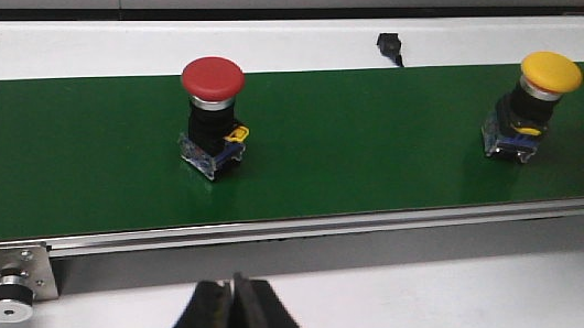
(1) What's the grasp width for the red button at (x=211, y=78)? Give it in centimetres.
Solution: 3.7 centimetres.
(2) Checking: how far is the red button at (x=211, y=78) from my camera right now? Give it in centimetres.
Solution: 32.5 centimetres.
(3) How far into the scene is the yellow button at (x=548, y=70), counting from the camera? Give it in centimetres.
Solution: 35.6 centimetres.
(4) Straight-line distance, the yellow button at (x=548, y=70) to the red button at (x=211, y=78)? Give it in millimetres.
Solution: 222 millimetres.
